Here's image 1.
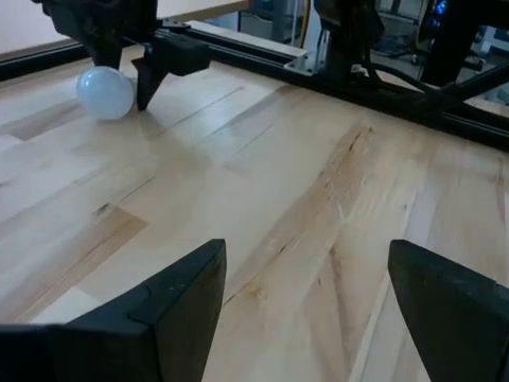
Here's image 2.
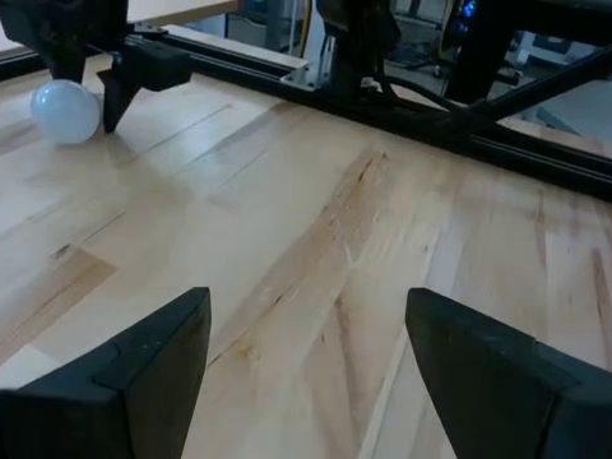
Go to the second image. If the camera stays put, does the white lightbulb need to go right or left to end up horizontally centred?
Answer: right
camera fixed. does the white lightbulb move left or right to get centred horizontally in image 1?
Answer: right
